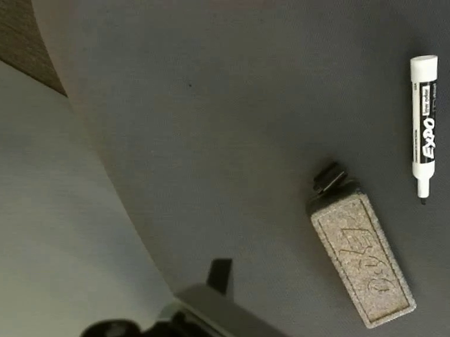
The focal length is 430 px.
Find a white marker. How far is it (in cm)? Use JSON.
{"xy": [422, 62], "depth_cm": 31.2}
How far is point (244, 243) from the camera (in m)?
0.39
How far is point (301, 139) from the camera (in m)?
0.35
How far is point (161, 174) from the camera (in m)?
0.36
